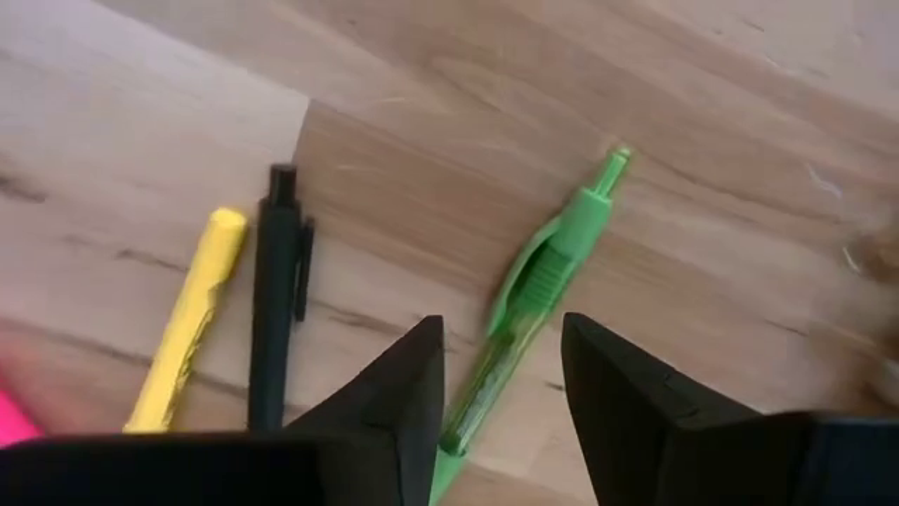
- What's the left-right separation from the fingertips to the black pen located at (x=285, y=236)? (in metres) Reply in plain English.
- Should be 0.054 m to the left.
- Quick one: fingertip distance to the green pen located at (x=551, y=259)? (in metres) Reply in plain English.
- Approximately 0.025 m.
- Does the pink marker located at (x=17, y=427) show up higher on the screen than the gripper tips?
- No.
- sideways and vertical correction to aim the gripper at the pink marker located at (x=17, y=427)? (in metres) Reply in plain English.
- Move 0.141 m to the left and 0.040 m down.
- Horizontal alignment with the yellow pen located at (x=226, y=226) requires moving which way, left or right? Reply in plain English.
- The answer is left.
